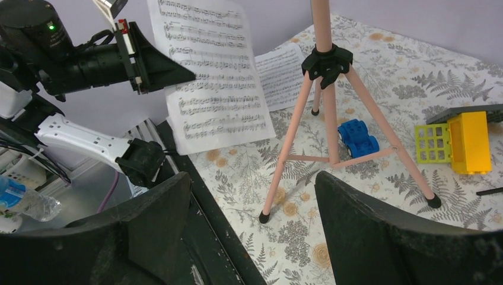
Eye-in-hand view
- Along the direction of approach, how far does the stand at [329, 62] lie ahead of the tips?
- 19.8 cm
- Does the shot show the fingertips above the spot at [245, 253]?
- yes
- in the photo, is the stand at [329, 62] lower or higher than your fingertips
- higher
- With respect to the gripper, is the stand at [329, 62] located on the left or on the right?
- right
